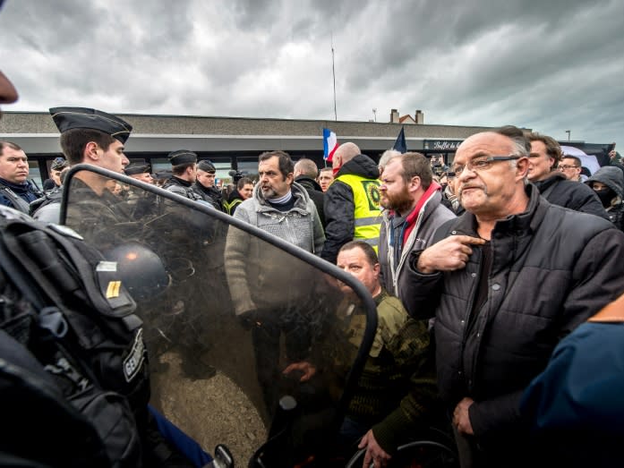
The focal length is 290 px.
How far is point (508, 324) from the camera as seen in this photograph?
1.37 m

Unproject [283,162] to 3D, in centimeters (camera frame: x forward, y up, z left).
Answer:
(280, 69, 28)

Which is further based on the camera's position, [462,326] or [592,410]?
[462,326]

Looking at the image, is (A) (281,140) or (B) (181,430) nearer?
(B) (181,430)

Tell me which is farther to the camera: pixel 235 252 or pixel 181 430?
pixel 181 430

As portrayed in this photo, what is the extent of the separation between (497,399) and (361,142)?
67.8 ft

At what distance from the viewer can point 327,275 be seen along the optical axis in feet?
2.45

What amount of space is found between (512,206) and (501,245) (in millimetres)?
302

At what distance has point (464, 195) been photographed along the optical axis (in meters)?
1.67

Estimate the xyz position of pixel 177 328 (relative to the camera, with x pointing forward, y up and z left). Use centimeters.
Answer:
(109, -36, 51)

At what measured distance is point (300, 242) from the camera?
9.37 feet

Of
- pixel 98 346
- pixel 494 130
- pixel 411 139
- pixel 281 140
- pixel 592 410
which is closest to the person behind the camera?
pixel 592 410

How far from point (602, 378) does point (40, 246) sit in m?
1.37

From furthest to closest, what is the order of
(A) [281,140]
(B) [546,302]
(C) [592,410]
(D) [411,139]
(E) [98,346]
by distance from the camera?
(D) [411,139]
(A) [281,140]
(B) [546,302]
(E) [98,346]
(C) [592,410]

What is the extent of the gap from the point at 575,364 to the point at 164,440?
124 centimetres

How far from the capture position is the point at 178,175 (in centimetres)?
447

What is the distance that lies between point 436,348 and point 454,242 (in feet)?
1.99

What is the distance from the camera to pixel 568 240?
133 cm

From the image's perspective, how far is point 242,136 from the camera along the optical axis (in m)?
16.9

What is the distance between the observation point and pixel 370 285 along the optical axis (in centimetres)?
203

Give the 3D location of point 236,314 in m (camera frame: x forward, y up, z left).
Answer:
(0.96, -0.27, 0.25)

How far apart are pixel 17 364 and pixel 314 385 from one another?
661 millimetres

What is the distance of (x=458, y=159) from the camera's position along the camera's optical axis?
1811 mm
